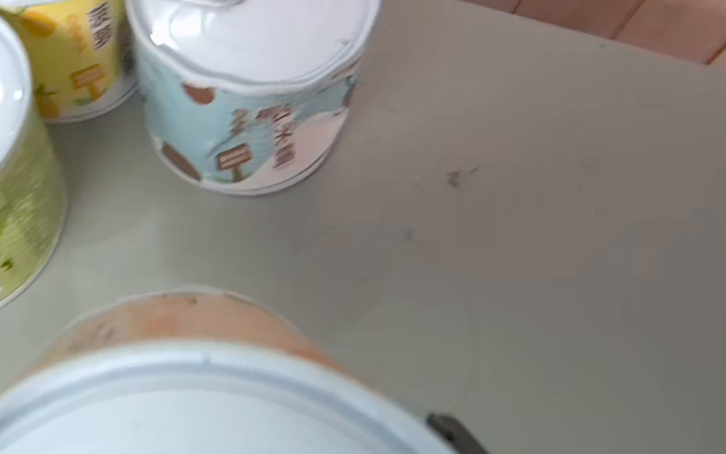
Not the pixel distance, the real one: how far is the spot at pixel (393, 230) from the spot at pixel (16, 76)?
A) 131 millimeters
B) 217 millimeters
C) 358 millimeters
A
The spot at pixel (414, 357) further away than the spot at pixel (46, 192)?
A) Yes
B) No
A
Which is at a greater distance from the camera, the spot at pixel (393, 230) or the spot at pixel (27, 46)?
A) the spot at pixel (27, 46)
B) the spot at pixel (393, 230)
B
Which of the spot at pixel (16, 76) and the spot at pixel (79, 110) is at the greater distance from the camera?
A) the spot at pixel (79, 110)
B) the spot at pixel (16, 76)
A
Is the separation between the spot at pixel (276, 154) and the camera under 420 millimeters?
A) Yes
B) No
A
Distance between the spot at pixel (27, 46) and the spot at pixel (276, 154) please
A) 237 millimeters
B) 392 millimeters
C) 143 millimeters
D) 87 millimeters
D
